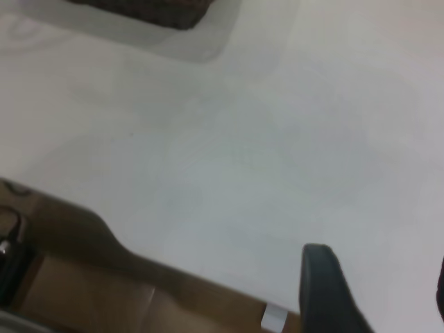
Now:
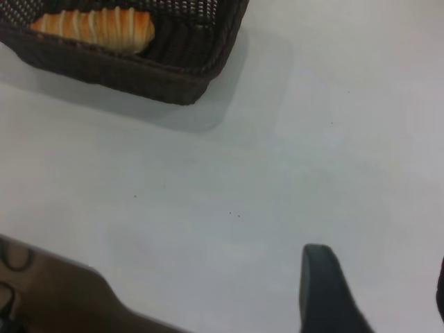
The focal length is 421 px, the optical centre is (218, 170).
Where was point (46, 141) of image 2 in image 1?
[32, 70]
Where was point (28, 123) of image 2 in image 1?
[11, 50]
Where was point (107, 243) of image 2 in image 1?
[103, 183]
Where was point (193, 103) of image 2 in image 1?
[192, 27]
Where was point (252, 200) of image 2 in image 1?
[255, 137]
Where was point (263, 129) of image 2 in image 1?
[269, 57]
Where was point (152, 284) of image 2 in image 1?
[152, 225]
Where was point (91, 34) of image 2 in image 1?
out of view
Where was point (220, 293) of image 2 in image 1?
[221, 234]
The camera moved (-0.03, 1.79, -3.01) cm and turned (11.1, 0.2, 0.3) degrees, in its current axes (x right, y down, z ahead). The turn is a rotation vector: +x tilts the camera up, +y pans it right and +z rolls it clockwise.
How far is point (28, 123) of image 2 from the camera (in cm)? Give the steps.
In image 1: (11, 50)
Lens distortion: small
With the camera's turn undone = (11, 50) rotated by (-11.1, -0.2, -0.3) degrees = (16, 135)
Parallax in x = 16 − 28 = -12 px
Pixels from centre = 16 − 218 = -202 px
Depth = (focal length × move right − pixels from centre × move ahead) / parallax = (421 × (-0.03) − (-202) × (-3.01)) / (-12) = (-12.63 − 608.02) / (-12) = -620.65 / (-12) = 51.7 cm
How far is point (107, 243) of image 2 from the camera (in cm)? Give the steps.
In image 1: (103, 183)
Lens distortion: small
With the camera's turn undone = (103, 183) rotated by (-11.1, -0.2, -0.3) degrees = (99, 267)
Parallax in y = 267 − 243 = 24 px
Pixels from centre = 267 − 170 = 97 px
Depth = (focal length × move down − pixels from centre × move ahead) / parallax = (421 × 1.79 − 97 × (-3.01)) / 24 = (753.59 − (-291.97)) / 24 = 1045.56 / 24 = 43.6 cm
